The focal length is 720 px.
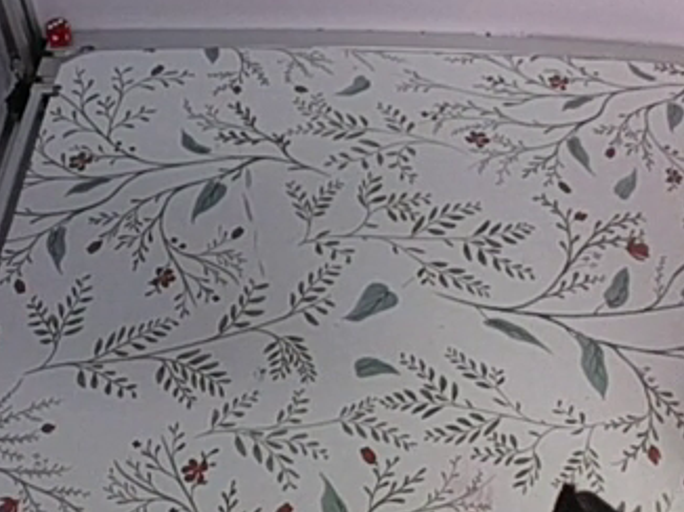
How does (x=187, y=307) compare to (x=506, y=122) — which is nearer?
(x=187, y=307)

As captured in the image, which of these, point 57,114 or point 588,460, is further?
point 57,114

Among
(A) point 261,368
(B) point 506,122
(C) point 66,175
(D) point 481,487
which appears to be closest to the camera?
(D) point 481,487

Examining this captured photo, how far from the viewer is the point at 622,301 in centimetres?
40.3

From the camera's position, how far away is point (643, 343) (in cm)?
38.9

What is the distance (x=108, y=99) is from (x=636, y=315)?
1.212 feet

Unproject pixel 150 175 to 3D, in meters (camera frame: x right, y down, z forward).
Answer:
(-0.119, -0.050, 0.431)

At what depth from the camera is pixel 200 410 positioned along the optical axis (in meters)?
0.354

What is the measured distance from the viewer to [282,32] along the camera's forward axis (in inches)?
20.10

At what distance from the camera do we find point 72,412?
34.5 centimetres

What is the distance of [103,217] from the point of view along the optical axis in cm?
41.2

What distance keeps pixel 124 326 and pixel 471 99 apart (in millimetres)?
277

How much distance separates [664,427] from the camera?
0.362m

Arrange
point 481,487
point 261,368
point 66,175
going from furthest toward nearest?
point 66,175 > point 261,368 > point 481,487

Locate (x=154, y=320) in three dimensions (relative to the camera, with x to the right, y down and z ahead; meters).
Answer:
(-0.101, 0.036, 0.378)

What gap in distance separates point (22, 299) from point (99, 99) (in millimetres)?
160

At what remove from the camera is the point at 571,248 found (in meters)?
0.422

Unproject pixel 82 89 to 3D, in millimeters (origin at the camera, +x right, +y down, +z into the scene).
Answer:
(-181, -116, 469)

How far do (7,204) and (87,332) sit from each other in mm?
111

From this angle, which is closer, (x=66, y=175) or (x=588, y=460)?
(x=588, y=460)

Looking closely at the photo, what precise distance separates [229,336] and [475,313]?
135 mm

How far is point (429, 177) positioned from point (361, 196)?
1.80 inches

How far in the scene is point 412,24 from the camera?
1.760 feet
